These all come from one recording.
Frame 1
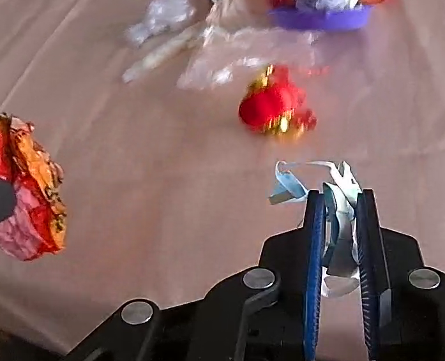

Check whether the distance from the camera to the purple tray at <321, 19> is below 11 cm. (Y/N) N.
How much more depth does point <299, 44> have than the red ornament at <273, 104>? 4.1 cm.
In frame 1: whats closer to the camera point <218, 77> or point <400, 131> Point <400, 131> is closer to the camera.
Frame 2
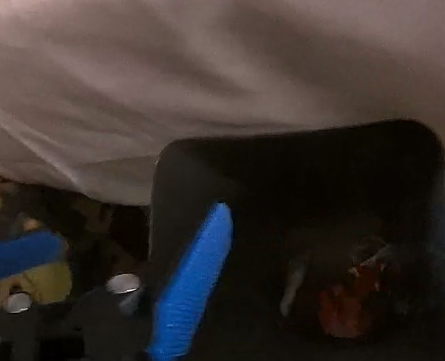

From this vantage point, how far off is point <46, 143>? It's roughly 32.0 cm from the lens.
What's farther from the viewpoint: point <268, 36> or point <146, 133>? Point <146, 133> is the farther one.
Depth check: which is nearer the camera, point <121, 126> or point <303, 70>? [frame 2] Point <303, 70> is the nearer one.
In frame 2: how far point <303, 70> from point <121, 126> 15.0 cm
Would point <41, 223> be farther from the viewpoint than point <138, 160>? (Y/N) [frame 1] N.
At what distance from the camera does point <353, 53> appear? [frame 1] Somewhere near 25.2 cm.
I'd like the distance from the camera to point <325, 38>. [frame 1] Depth: 26.9 cm.
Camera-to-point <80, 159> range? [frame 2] Close to 33.5 cm.
